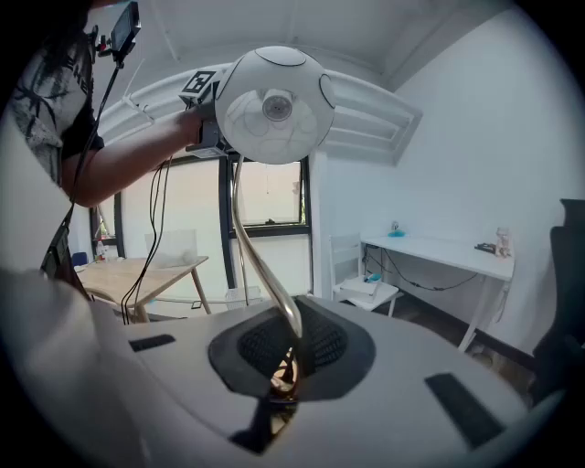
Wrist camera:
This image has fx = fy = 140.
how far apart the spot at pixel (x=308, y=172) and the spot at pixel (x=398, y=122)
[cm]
115 cm
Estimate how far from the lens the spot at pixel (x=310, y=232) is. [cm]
148 cm
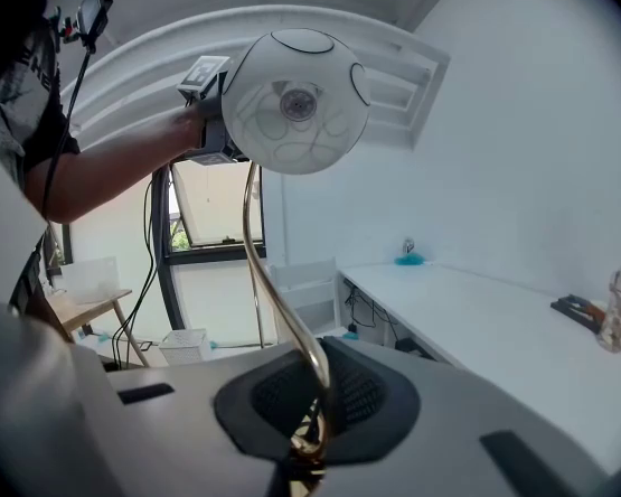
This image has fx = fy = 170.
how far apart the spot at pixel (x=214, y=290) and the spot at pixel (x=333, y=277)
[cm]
95 cm
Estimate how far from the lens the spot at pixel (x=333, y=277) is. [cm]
94 cm
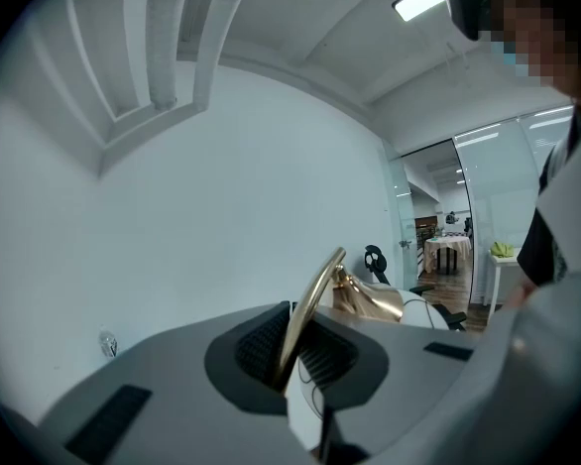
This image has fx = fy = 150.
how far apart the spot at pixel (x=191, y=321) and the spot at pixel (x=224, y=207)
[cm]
56 cm
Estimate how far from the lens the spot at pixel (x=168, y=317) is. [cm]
50 cm
